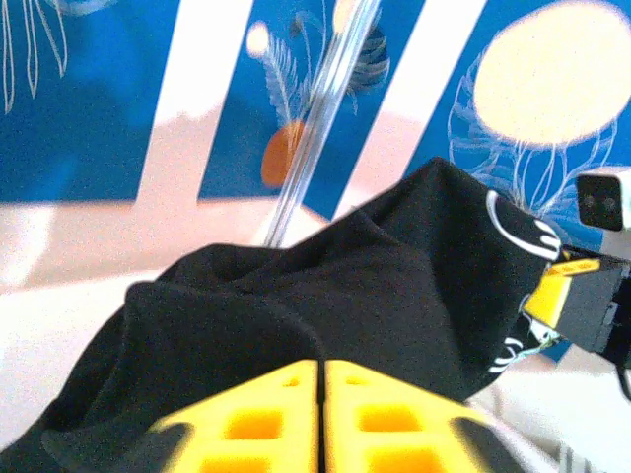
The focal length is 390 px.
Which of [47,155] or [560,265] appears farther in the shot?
[47,155]

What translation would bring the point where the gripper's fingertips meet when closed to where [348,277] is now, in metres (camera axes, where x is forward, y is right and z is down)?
(0.076, 0.013, -0.017)

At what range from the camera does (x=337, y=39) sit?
0.819 meters

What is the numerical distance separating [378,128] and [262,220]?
343 millimetres

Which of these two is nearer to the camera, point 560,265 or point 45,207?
point 560,265

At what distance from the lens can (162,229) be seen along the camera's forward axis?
709 millimetres

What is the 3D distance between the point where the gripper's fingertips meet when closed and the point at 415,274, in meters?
0.088

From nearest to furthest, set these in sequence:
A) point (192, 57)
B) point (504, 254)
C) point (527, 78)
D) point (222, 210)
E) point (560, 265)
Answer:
point (504, 254)
point (560, 265)
point (192, 57)
point (527, 78)
point (222, 210)

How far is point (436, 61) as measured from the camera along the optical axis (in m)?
0.750

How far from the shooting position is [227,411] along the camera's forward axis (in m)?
0.069

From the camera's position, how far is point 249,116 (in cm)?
73.9

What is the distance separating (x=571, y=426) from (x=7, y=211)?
94.2 centimetres

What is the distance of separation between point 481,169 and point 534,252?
1.833 ft

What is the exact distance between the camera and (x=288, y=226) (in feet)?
3.236

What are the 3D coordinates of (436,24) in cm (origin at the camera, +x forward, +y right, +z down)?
(74.1, 23.2, -40.9)

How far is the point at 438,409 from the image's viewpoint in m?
0.067

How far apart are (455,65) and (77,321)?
76.8 cm

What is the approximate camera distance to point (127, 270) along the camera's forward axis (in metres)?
0.686

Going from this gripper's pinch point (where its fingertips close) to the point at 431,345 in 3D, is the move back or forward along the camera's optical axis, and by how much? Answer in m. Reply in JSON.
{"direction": "forward", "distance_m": 0.055}

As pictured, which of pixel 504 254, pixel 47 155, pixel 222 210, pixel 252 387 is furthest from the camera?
pixel 222 210

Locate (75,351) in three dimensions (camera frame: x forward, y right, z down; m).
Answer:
(0.488, -0.306, 0.147)

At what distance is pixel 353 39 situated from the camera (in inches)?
32.39

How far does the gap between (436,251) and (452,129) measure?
59.2 centimetres

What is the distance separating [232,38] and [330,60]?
0.909 ft

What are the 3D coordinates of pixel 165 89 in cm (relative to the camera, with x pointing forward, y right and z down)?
(57.8, -22.6, -22.0)

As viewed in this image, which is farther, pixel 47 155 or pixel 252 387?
pixel 47 155

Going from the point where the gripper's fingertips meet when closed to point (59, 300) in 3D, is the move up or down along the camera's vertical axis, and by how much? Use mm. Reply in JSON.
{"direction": "down", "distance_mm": 58}
